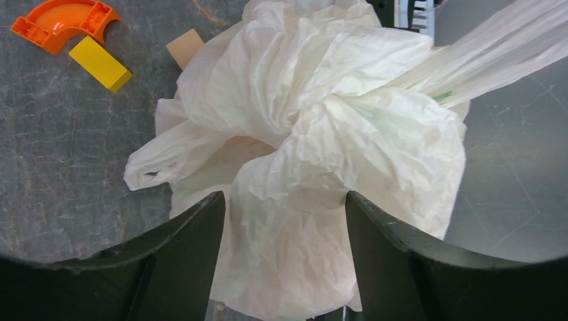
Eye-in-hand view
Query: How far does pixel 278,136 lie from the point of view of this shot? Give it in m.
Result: Approximately 0.134 metres
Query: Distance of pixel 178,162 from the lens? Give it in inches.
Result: Approximately 7.6 inches
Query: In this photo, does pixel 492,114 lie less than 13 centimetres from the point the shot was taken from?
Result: No
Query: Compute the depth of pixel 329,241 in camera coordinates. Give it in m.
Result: Approximately 0.174 metres
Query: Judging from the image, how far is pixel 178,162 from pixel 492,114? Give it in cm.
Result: Approximately 31.7 centimetres
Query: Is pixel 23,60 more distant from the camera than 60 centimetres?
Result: No
